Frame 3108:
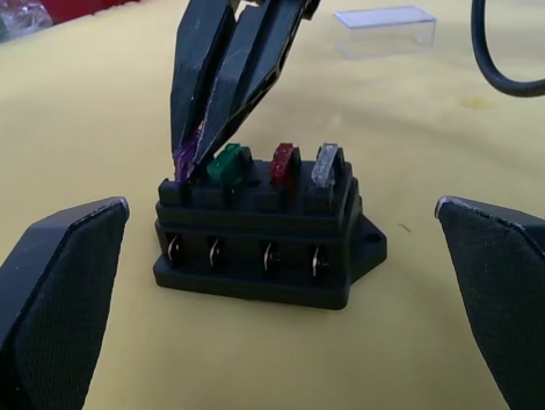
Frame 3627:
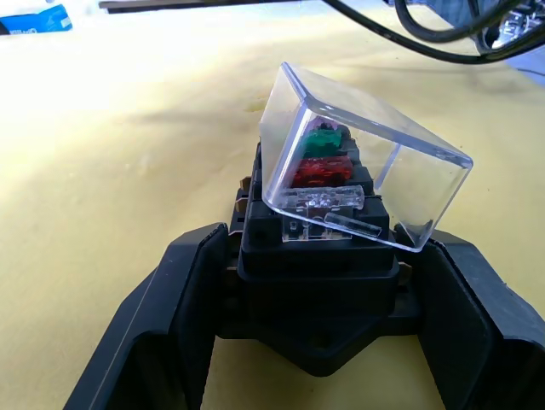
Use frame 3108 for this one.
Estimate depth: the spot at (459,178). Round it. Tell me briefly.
About 0.21 metres from the camera.
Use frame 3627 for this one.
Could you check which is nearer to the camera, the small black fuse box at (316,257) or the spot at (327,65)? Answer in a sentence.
It's the small black fuse box at (316,257).
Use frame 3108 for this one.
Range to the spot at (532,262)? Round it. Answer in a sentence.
The spot at (532,262) sits about 0.07 metres away.
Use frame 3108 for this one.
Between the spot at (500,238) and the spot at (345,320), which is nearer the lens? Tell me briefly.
Going with the spot at (500,238).
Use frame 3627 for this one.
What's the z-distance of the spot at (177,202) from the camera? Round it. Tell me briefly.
Maybe 0.14 metres.
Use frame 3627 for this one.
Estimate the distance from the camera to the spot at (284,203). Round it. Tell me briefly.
Somewhere near 0.08 metres.
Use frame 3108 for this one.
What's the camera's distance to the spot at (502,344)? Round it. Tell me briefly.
Around 0.08 metres.
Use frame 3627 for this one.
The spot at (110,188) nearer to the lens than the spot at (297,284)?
no
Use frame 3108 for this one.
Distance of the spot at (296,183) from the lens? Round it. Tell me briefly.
Looks like 0.16 metres.
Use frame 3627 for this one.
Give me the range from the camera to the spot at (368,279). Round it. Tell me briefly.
Roughly 0.07 metres.
